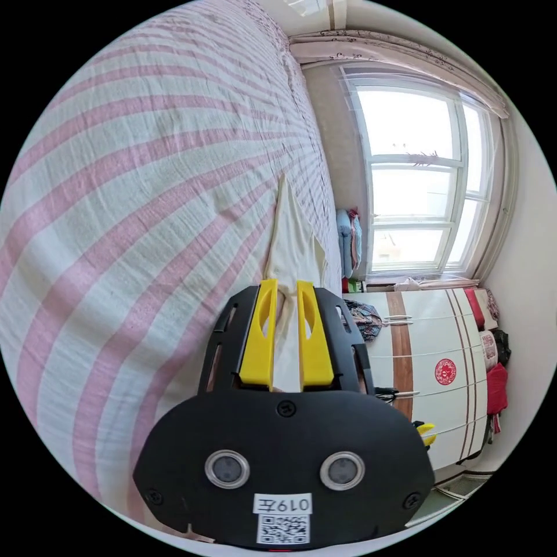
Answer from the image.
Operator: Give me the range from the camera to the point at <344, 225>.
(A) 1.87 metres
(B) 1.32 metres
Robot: A
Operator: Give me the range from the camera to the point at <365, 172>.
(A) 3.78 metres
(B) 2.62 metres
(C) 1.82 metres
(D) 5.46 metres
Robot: C
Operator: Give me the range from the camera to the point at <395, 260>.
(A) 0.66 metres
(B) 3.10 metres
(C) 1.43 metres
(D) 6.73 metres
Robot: B
